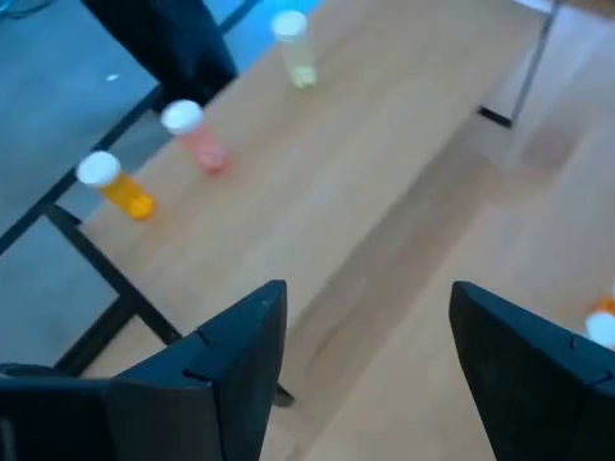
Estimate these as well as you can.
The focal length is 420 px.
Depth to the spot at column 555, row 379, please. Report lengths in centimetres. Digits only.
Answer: 6.2
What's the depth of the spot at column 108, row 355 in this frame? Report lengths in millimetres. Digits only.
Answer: 462
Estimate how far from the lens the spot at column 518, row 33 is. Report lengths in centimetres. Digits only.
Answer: 35.3
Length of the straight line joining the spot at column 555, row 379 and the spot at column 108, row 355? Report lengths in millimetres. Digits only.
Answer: 488
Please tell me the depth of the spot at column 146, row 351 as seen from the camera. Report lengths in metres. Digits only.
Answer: 0.455
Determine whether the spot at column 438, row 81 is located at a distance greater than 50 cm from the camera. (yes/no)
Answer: No.
